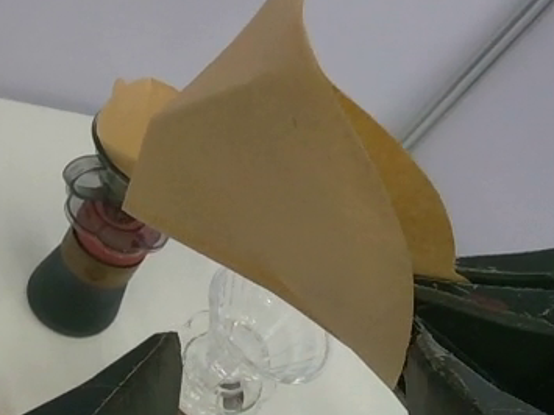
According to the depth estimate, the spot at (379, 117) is 107.8 centimetres from the camera.
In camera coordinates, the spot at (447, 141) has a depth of 109.5 centimetres.
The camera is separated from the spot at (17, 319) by 56.1 centimetres.
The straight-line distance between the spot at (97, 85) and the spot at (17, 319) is 35.2 centimetres.
